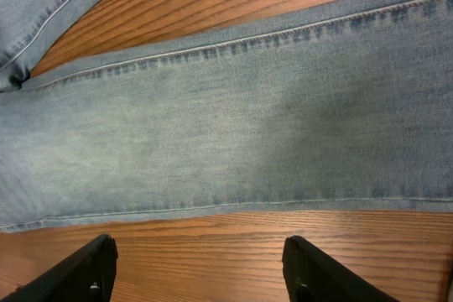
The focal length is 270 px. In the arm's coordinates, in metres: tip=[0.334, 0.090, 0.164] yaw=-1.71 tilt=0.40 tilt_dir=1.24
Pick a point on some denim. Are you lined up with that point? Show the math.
Denim: at (291, 111)
Where the gripper would land: (274, 127)
Offset right in the image: about 0.013 m
Offset up in the image: about 0.015 m
Image right, in the arm's axes = (cos(yaw), sin(yaw)) = (cos(-1.71), sin(-1.71)) = (-0.139, -0.990)
Image up, in the arm's axes = (-sin(yaw), cos(yaw)) = (0.990, -0.139)
Move = offset right * image right + offset up * image up = 0.013 * (-0.139, -0.990) + 0.015 * (0.990, -0.139) = (0.013, -0.015) m
Target = tip + move = (0.334, 0.090) + (0.013, -0.015) = (0.347, 0.075) m
Distance to move = sqrt(0.013^2 + (-0.015)^2) = 0.01985 m
Lined up (within 0.02 m)? 0.01985 < 0.02, so yes
